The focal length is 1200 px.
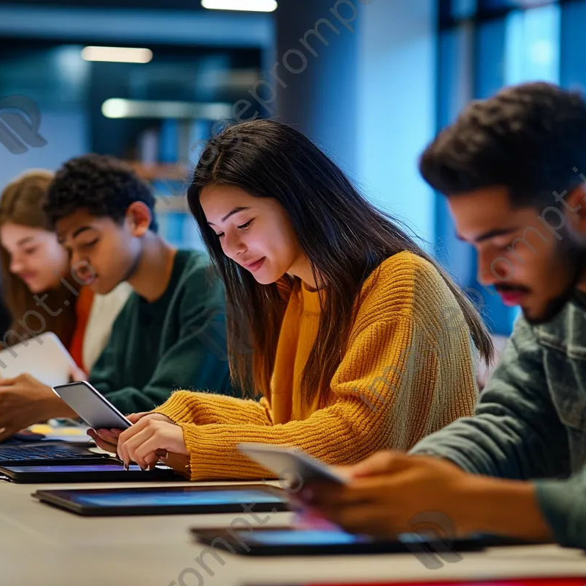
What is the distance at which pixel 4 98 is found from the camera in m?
9.42

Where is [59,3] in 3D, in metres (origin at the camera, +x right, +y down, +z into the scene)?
(-1.74, -2.16, 8.92)

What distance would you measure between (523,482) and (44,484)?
3.46 feet

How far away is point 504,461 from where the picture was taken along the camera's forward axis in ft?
5.35

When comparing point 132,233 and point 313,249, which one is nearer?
point 313,249

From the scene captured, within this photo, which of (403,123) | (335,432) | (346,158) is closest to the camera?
(335,432)

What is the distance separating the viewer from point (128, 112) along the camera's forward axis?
9545 millimetres

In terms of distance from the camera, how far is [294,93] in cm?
730

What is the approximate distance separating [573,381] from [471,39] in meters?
7.01

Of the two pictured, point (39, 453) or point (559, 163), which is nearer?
point (559, 163)

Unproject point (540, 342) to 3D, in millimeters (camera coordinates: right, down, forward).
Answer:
(341, 68, 1644)

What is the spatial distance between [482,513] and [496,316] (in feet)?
21.0

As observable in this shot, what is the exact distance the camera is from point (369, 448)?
2.05 m

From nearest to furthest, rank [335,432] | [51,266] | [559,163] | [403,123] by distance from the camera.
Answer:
[559,163], [335,432], [51,266], [403,123]

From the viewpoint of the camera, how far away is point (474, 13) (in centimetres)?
821

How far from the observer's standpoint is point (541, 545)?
1471 mm

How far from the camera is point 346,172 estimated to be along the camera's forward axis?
245 cm

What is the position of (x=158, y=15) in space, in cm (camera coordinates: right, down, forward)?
(-107, -221, 950)

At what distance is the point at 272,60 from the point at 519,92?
25.8 ft

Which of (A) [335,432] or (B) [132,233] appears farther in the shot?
(B) [132,233]

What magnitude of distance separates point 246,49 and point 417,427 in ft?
26.7

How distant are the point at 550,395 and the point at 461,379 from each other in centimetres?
54

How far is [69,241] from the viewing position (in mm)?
3090
